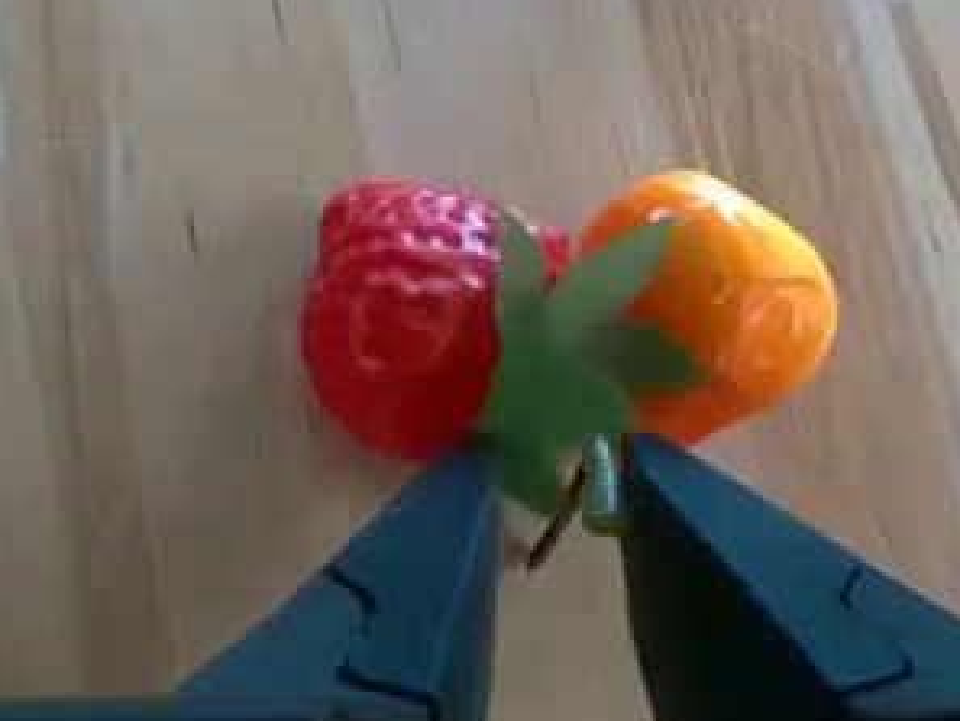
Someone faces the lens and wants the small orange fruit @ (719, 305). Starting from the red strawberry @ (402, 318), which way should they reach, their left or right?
left
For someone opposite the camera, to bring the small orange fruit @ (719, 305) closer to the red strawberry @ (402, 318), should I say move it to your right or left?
right
